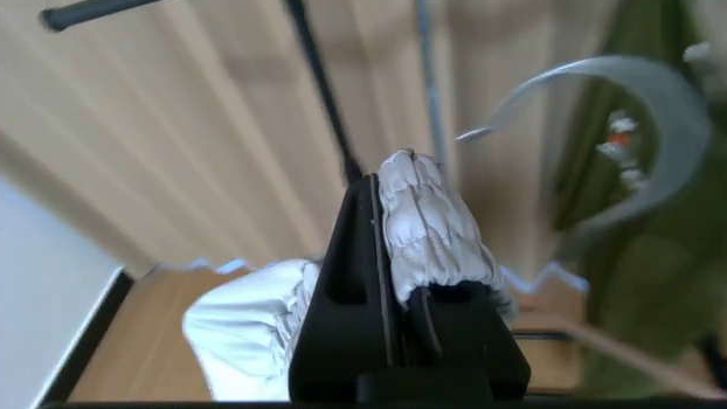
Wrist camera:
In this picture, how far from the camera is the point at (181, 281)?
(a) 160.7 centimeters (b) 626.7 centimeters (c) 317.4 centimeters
a
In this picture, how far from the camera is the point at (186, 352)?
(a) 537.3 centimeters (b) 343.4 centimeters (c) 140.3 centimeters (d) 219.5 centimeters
c
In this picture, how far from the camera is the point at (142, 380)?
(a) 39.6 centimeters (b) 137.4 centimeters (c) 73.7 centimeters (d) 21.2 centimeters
b
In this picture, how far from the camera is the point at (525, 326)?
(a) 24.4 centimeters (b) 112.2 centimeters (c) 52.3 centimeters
b
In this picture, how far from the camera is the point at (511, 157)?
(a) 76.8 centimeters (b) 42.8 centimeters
a
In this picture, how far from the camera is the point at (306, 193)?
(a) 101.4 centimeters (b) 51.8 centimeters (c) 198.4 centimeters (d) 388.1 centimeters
a
